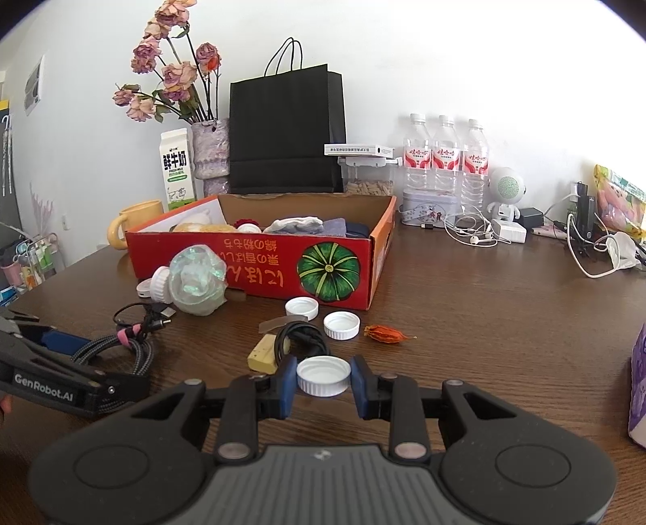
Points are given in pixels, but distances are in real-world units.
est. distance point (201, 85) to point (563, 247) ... 37.1 inches
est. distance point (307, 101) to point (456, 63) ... 13.7 inches
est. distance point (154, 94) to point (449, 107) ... 28.4 inches
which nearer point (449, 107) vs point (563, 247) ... Point (563, 247)
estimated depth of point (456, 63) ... 18.5 inches
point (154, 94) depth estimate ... 22.1 inches
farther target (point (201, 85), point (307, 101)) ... Point (201, 85)
